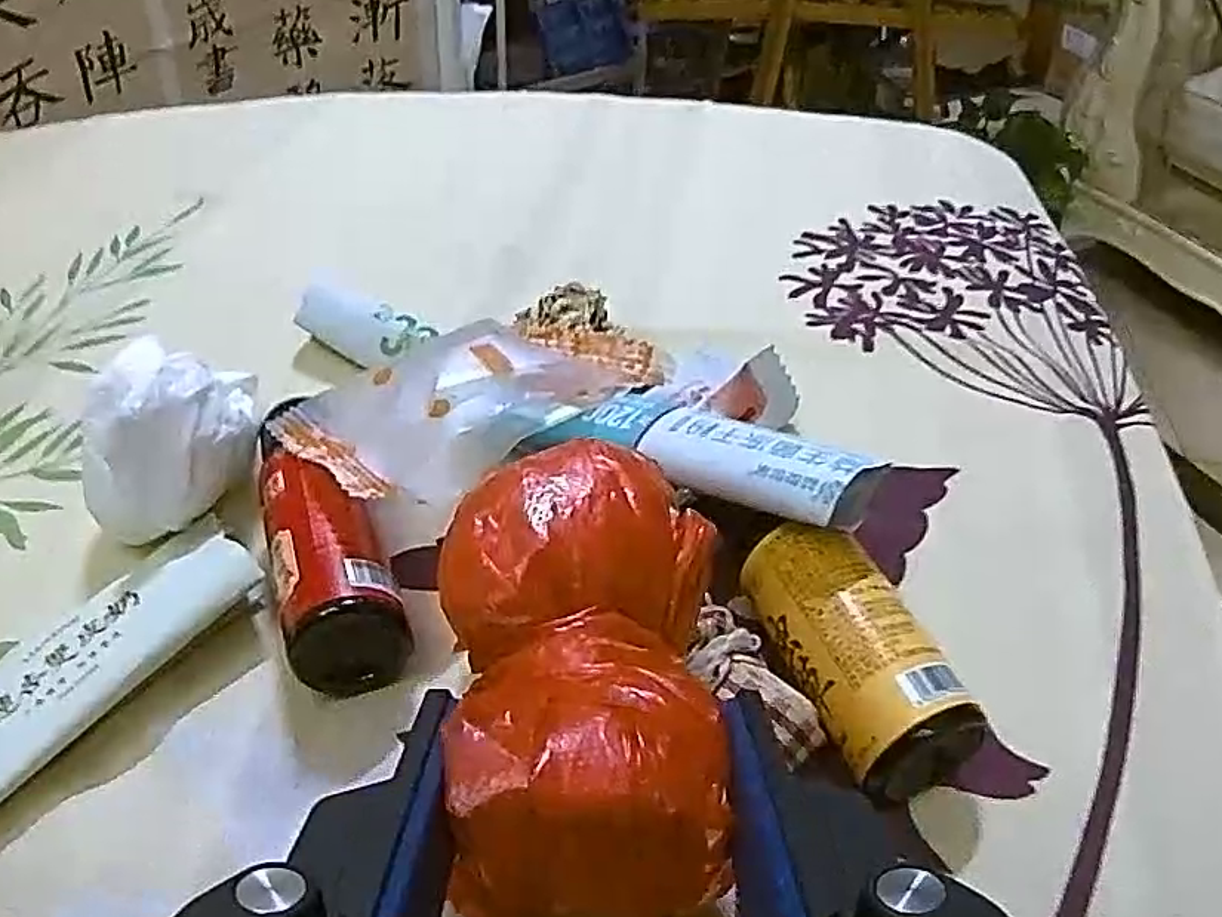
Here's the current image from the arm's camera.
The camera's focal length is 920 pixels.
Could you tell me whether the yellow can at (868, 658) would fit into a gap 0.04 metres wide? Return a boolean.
True
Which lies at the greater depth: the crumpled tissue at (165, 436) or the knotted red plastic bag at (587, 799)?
Of the crumpled tissue at (165, 436) and the knotted red plastic bag at (587, 799), the one sitting further away is the crumpled tissue.
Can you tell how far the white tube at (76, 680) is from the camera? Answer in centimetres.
The white tube at (76, 680) appears at a camera distance of 15.2 centimetres.
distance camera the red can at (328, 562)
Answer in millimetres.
Measured from the camera, the red can at (328, 562) is 160 millimetres away.
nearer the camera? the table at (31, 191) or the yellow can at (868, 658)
In the depth comparison of the table at (31, 191) and the yellow can at (868, 658), the closer one is the yellow can.
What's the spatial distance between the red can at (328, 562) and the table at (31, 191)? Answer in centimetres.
The red can at (328, 562) and the table at (31, 191) are 32.8 centimetres apart.
